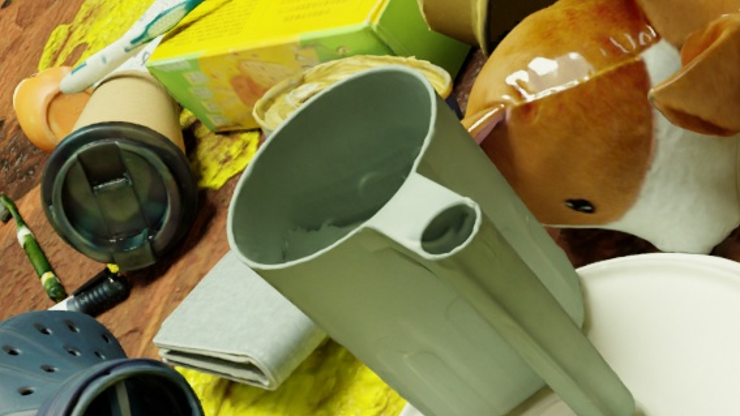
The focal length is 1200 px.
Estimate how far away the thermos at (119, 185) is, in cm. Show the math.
Edges: (121, 75), (121, 272)
Actual size across the view ≈ 12.3 cm
Size in the image = 272 - 75 = 197 px
Depth = focal length · actual size / size in the image = 1200 · 12.3 / 197 = 74.9 cm
